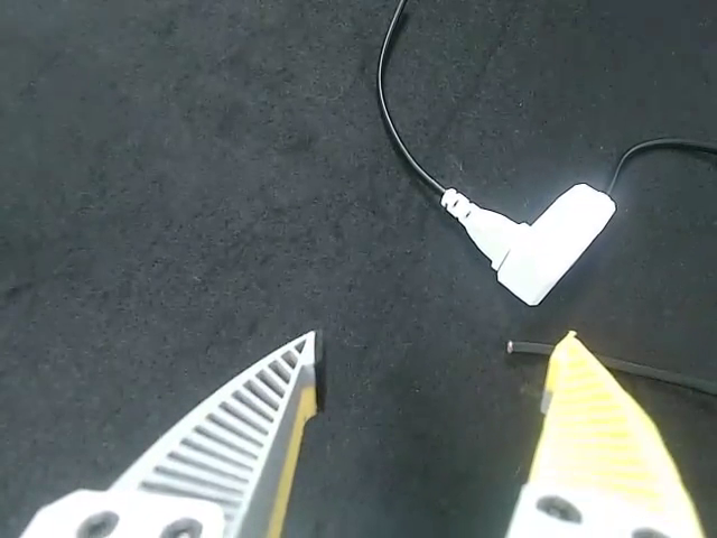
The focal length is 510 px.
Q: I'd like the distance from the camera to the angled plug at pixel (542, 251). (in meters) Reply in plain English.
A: The distance between the lens and the angled plug at pixel (542, 251) is 0.195 m.
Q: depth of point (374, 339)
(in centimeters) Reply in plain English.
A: Looking through the camera, point (374, 339) is about 20.4 cm away.
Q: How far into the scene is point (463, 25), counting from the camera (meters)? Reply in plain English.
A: Point (463, 25) lies at roughly 0.268 m from the camera.
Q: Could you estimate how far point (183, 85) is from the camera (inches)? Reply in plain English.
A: The camera sees point (183, 85) at a depth of 9.3 in.
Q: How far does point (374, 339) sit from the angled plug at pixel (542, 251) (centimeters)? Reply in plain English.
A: Taking depth into account, the angled plug at pixel (542, 251) and point (374, 339) are 7.3 cm apart.
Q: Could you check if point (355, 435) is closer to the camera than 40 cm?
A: Yes
